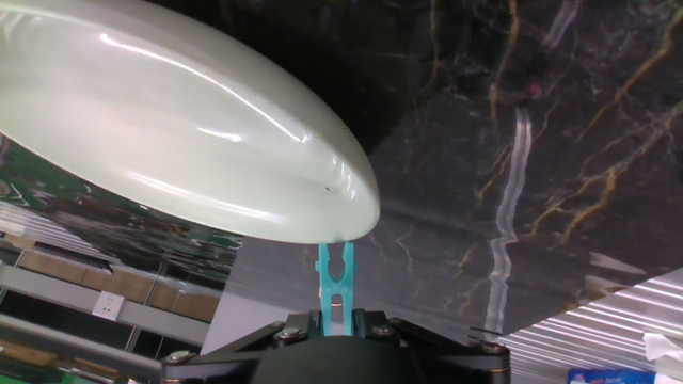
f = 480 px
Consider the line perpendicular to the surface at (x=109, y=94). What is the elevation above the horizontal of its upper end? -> 87°
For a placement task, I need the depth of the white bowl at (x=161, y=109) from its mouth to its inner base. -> 2.9 cm
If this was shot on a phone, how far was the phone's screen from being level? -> 69°
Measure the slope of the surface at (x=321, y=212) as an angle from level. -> 54°
